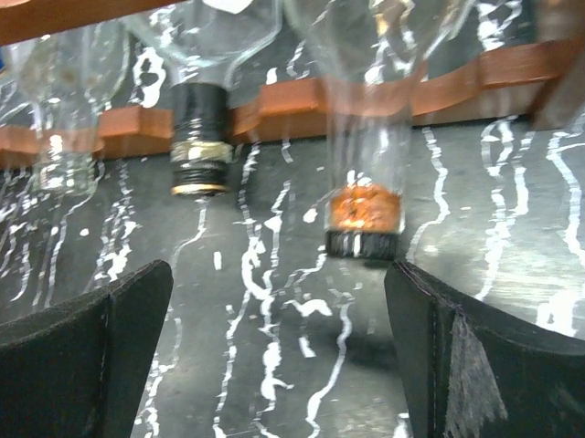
- Estimate the distance between the camera and the spot at (217, 245). Reply in plain English.
- That's 9.0in.
- distance camera the spot at (303, 152)
Reply in plain English.
- Looks like 8.6in.
- Please identify which of the spot at (558, 37) and the spot at (104, 169) is nearest the camera. Reply in plain English.
- It looks like the spot at (558, 37) is nearer.
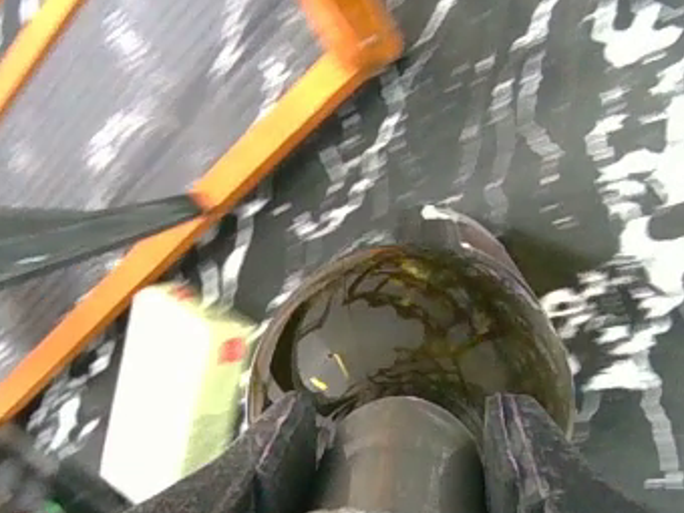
- Estimate the distance between the camera and the spot at (674, 196). Reply in plain English.
- That's 12.5in.
- distance camera the spot at (159, 353)
Reply in plain English.
- Looks like 18.8in.
- Please identify which of the spot at (236, 298) and the spot at (536, 493) is nearest the camera. Reply in plain English.
- It looks like the spot at (536, 493) is nearer.
